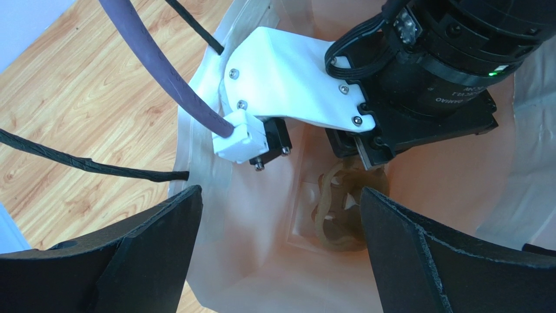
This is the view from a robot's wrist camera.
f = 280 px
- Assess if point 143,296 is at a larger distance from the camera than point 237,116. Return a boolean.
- false
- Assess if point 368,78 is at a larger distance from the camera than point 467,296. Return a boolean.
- true
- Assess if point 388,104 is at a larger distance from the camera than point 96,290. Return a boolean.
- true
